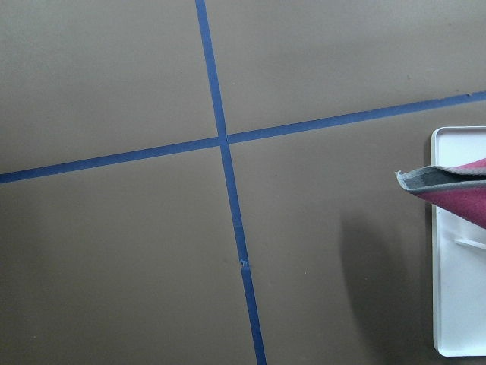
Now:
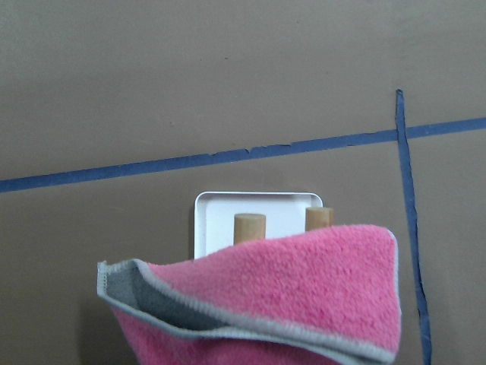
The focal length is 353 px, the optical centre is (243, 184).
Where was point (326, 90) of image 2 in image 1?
out of view
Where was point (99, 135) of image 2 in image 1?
[353, 88]
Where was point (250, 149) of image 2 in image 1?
[471, 94]
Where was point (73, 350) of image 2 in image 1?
[336, 257]
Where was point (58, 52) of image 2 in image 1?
[319, 26]
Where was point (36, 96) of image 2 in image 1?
[304, 61]
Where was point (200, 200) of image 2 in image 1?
[437, 134]
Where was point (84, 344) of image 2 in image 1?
[345, 252]
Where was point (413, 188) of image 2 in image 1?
out of view
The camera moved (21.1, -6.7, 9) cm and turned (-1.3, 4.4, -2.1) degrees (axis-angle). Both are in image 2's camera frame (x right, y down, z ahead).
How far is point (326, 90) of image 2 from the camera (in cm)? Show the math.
In image 1: out of view, so can't triangulate
Depth by eye: about 30.2 cm
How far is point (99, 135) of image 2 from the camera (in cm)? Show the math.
In image 1: (353, 88)
Lens distortion: small
With the camera's turn undone = (353, 88) rotated by (1.3, -4.4, 2.1) degrees = (328, 85)
Disparity in x = 328 - 99 = 229 px
Pixels from centre = 328 - 243 = 85 px
Depth = (focal length * move right - pixels from centre * move ahead) / disparity = (353 * 21.1 - 85 * 9) / 229 = (7448.3 - 765) / 229 = 6683.3 / 229 = 29.2 cm
